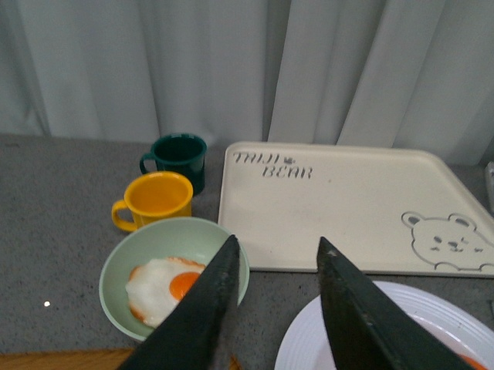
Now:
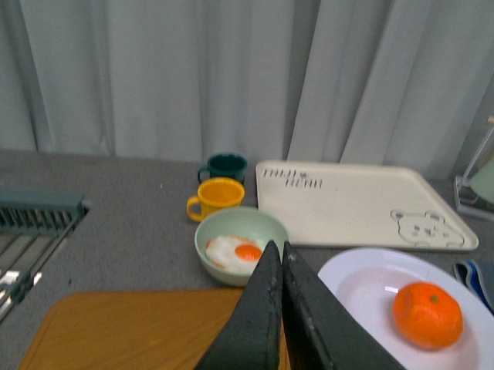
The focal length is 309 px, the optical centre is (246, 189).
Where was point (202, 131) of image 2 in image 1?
[156, 103]
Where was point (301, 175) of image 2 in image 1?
[285, 161]
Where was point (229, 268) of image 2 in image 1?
[154, 318]
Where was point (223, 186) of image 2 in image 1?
[163, 185]
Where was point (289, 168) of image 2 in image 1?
[270, 151]
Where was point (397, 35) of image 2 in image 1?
out of view
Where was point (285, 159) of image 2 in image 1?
[265, 140]
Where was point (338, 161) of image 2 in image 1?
[335, 142]
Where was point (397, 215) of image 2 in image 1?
[411, 220]
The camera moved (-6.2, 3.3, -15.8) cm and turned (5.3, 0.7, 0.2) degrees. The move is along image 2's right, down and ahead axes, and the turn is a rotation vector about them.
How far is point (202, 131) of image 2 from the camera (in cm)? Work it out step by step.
Same point in image 1: (156, 103)
Lens distortion: small
Corrected for the turn = (156, 103) rotated by (-5.3, -0.7, -0.2) degrees = (154, 133)
Shift in x = 154 − 202 = -48 px
Pixels from centre = 154 − 246 = -92 px
Depth = (focal length × move right − pixels from centre × move ahead) ÷ shift = (309 × (-6.2) − (-92) × (-15.8)) ÷ (-48) = (-1915.8 − 1453.6) ÷ (-48) = -3369.4 ÷ (-48) = 70.2 cm
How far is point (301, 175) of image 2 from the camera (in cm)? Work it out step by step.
Same point in image 1: (285, 161)
Lens distortion: small
Corrected for the turn = (285, 161) rotated by (-5.3, -0.7, -0.2) degrees = (281, 190)
Shift in x = 281 − 301 = -20 px
Pixels from centre = 281 − 246 = 35 px
Depth = (focal length × move right − pixels from centre × move ahead) ÷ shift = (309 × (-6.2) − 35 × (-15.8)) ÷ (-20) = (-1915.8 − (-553)) ÷ (-20) = -1362.8 ÷ (-20) = 68.1 cm
